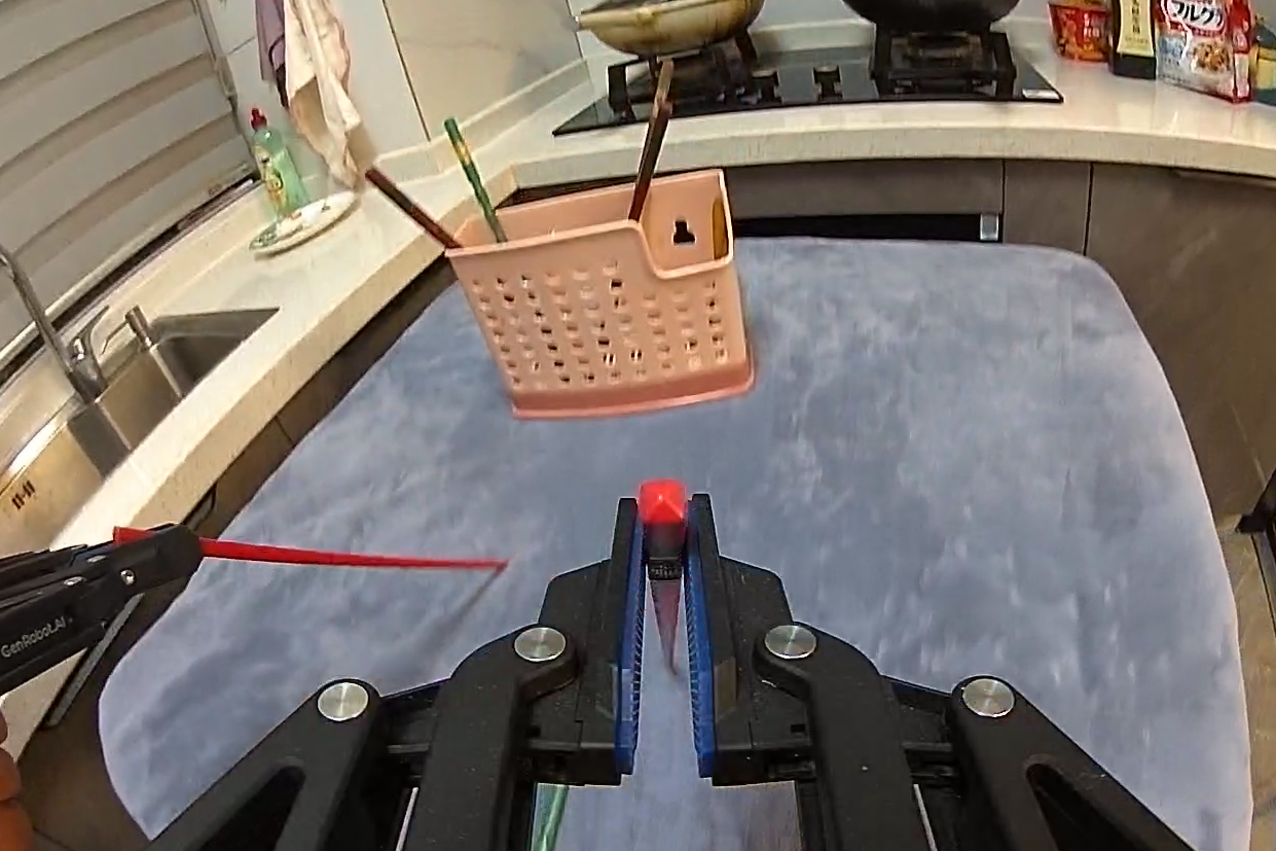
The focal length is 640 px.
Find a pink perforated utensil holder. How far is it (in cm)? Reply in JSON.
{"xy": [597, 309], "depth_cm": 42.0}
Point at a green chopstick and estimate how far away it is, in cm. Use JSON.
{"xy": [454, 133], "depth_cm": 42.8}
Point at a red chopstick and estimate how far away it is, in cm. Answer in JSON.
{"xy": [214, 545], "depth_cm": 19.6}
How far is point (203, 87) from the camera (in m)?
0.905
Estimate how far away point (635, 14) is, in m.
0.867
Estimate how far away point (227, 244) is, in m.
0.991
